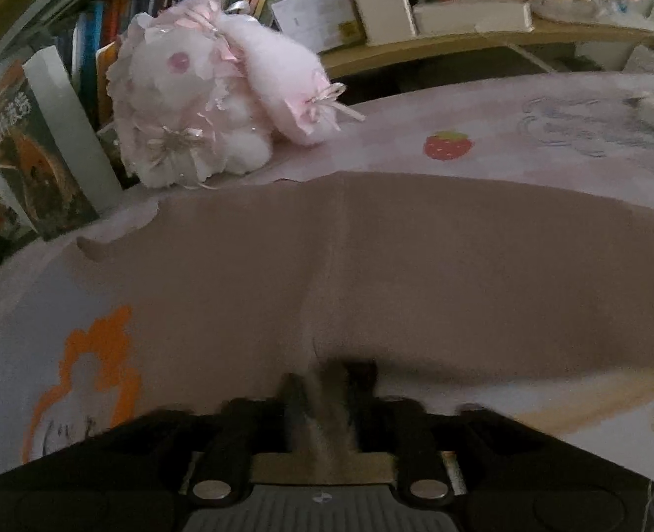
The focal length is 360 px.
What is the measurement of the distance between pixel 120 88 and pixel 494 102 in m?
0.336

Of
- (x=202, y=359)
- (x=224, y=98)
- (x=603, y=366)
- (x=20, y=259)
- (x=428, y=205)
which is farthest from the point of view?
(x=20, y=259)

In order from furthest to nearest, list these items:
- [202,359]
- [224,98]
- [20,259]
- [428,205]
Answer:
[20,259]
[224,98]
[428,205]
[202,359]

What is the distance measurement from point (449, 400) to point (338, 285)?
72mm

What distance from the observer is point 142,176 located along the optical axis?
336 mm

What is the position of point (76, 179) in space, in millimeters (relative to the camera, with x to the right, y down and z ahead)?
(-279, -103, 339)

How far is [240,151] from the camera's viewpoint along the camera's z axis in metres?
0.291

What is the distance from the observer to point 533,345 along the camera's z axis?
14.2 centimetres

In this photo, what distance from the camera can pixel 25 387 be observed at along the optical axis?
0.225m

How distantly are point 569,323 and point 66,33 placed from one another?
22.41 inches

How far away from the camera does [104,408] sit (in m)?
0.186

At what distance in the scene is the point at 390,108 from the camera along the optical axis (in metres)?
0.314

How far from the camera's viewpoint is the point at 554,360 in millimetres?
136

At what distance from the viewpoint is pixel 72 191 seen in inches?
13.82

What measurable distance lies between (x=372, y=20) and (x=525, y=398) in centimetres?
35.6

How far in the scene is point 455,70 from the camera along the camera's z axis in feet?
1.097

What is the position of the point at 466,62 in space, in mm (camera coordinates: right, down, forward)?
(146, -215, 325)

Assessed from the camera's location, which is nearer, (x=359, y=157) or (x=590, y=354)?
(x=590, y=354)

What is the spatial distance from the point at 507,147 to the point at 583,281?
12.7 centimetres

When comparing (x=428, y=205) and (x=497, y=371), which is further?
(x=428, y=205)

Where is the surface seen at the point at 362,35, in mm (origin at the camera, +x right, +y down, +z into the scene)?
(39, -251, 344)

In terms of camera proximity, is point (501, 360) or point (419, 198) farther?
point (419, 198)

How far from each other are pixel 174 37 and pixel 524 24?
327mm
